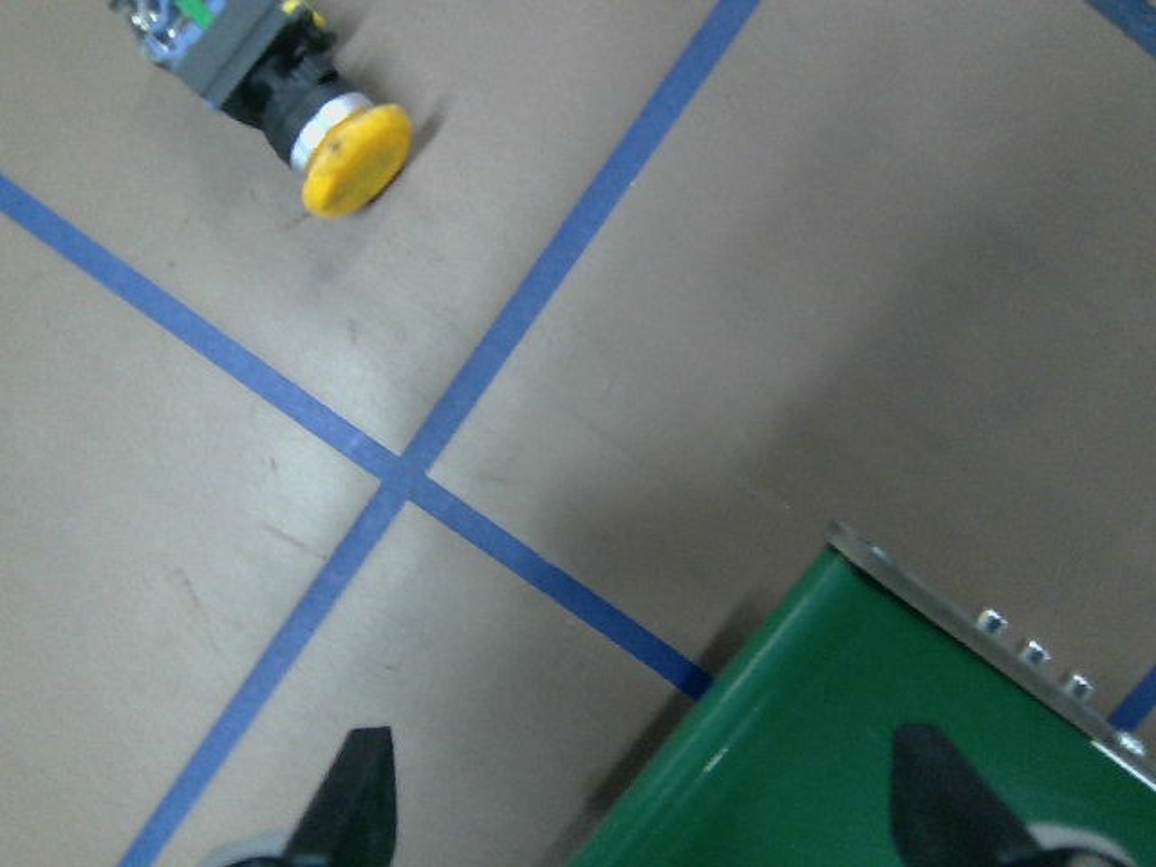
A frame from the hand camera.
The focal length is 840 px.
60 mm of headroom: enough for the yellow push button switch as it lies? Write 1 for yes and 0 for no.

1

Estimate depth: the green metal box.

roughly 209 mm

